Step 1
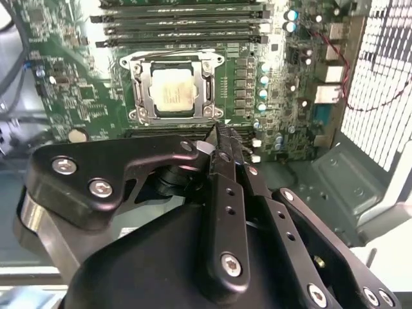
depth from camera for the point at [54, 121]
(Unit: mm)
about 283 millimeters
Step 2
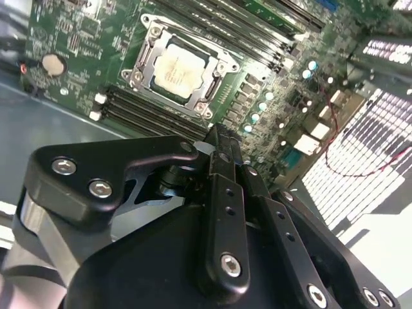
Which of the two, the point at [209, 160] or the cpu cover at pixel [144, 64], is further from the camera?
the cpu cover at pixel [144, 64]
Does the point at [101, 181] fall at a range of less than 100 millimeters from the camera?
yes
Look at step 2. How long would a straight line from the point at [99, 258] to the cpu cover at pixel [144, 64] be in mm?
about 222 millimeters
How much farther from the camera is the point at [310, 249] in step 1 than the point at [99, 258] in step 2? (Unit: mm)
42 millimeters
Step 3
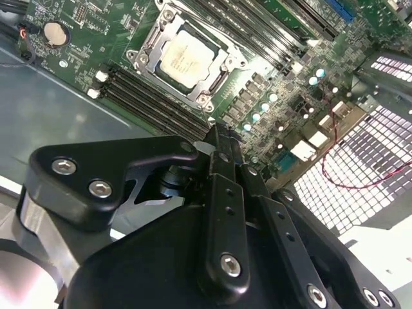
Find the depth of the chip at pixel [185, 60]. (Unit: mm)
about 242 millimeters
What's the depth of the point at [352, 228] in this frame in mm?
about 176 millimeters
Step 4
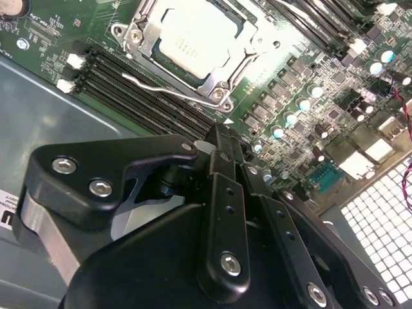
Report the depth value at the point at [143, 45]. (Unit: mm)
about 172 millimeters
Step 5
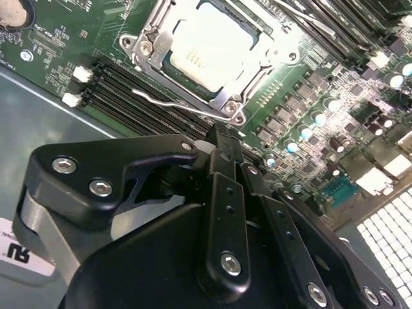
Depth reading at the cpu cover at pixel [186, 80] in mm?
about 174 millimeters
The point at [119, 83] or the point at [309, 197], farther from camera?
the point at [309, 197]
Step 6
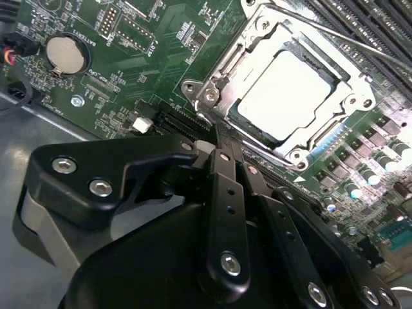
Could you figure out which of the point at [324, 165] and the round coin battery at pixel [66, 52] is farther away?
the point at [324, 165]
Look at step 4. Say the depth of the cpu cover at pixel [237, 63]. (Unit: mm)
about 178 millimeters
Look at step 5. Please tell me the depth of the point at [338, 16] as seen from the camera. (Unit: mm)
about 154 millimeters
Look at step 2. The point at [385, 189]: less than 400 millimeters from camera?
yes
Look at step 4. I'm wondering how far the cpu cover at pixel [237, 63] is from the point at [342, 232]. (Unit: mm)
about 147 millimeters
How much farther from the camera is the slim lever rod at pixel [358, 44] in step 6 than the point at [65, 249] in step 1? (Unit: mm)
74 millimeters
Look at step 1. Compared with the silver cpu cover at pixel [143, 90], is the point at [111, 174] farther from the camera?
no
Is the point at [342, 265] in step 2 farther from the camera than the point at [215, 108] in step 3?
no
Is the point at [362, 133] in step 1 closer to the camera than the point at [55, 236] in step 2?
no
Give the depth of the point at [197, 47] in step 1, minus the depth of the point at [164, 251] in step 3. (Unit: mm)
179 millimeters
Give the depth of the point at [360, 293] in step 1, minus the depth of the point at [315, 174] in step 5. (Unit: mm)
-141 millimeters
